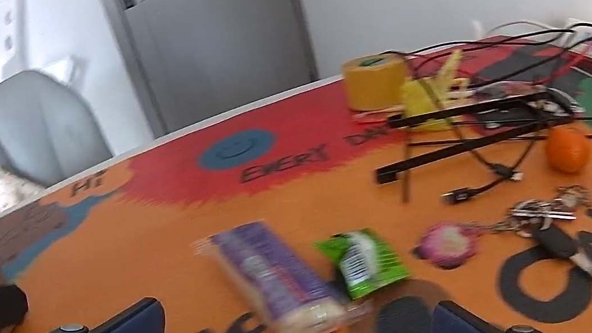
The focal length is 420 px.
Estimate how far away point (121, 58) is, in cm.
174.6
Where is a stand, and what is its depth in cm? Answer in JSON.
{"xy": [464, 150], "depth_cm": 36.3}
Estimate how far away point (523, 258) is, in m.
0.252
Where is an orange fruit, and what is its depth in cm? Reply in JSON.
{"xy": [569, 147], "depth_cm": 29.4}
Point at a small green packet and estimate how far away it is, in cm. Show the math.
Pixel: (362, 263)
Edge pixels: (345, 233), (382, 288)
Size in pixels = √((382 − 345)² + (288 − 233)²) = 66 px
Real size ≈ 4.3 cm
Depth = focal length × real size / size in pixels = 420 × 4.3 / 66 = 27.4 cm
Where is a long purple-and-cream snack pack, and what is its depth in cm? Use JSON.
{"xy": [275, 288], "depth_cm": 24.5}
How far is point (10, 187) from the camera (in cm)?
81.7
